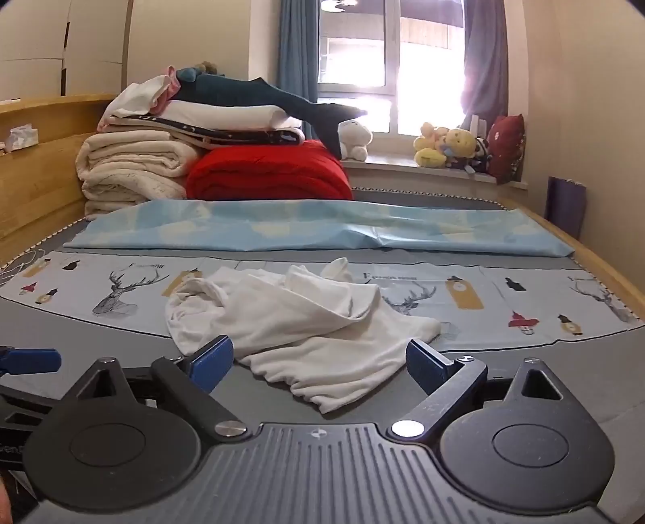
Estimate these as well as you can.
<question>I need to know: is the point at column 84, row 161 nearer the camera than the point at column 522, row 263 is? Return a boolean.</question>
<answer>False</answer>
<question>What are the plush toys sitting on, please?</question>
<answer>The windowsill</answer>
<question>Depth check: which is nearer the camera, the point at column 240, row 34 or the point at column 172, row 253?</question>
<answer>The point at column 172, row 253.</answer>
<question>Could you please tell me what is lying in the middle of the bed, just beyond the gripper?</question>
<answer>A crumpled white cloth</answer>
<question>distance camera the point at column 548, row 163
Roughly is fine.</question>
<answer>Around 118 cm.</answer>
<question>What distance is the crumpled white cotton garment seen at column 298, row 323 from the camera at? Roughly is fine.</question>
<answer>Around 41 cm.</answer>
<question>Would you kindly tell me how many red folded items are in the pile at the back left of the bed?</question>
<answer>One</answer>
